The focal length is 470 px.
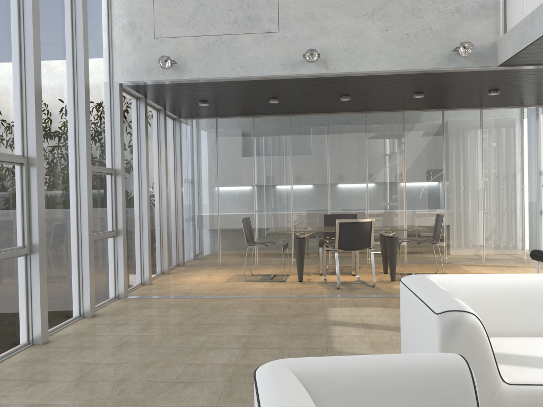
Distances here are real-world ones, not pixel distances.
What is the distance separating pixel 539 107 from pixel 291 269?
510 centimetres

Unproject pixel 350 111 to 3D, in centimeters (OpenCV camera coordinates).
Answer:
(137, -160, 815)

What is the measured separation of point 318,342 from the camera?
3.96 meters

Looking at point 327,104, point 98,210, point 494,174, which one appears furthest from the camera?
point 494,174

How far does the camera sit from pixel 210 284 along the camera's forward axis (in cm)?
673

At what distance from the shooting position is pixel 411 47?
5.54 m

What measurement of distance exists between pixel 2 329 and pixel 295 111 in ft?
18.5

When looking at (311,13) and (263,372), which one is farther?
(311,13)

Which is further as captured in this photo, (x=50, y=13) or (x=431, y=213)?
(x=431, y=213)

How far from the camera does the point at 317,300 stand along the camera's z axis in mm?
5525

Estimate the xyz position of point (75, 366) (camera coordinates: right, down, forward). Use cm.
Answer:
(-146, 121, 350)

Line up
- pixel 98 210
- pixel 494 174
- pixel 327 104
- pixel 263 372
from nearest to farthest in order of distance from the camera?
pixel 263 372, pixel 98 210, pixel 327 104, pixel 494 174

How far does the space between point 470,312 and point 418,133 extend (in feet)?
21.5

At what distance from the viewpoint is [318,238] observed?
27.6 feet

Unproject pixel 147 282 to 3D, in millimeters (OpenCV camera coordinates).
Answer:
(-1784, 1135, 6776)

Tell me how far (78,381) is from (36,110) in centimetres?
229

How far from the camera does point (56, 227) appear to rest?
4.53 metres

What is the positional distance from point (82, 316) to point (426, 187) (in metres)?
5.93

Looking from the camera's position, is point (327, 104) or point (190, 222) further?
point (190, 222)

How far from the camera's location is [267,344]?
12.9 ft

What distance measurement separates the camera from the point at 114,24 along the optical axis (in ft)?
19.1

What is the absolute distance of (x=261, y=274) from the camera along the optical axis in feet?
24.2

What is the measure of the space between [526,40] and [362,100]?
281 cm
